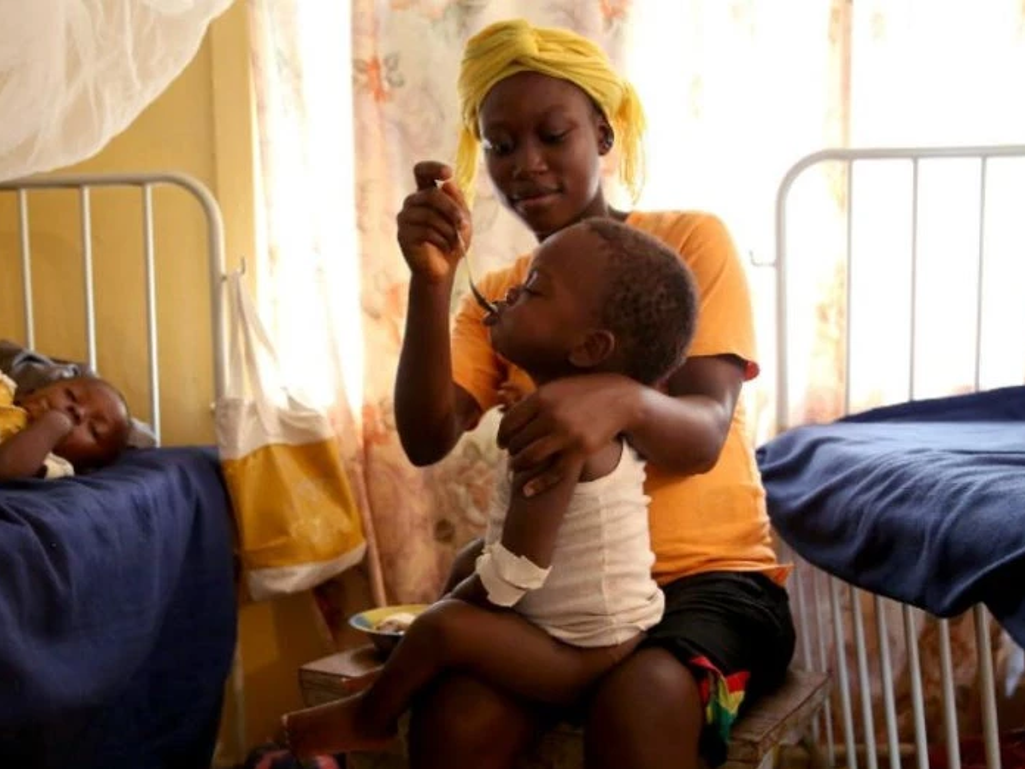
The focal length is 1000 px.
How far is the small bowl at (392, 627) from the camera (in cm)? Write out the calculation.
Endpoints: (425, 604), (381, 655)
Physical size ≈ 9.0 cm
Apparent size = sqrt((425 - 381)^2 + (655 - 604)^2) = 67 px
Distance from the camera = focal length * physical size / apparent size = 1000 * 9.0 / 67 = 134.3 cm
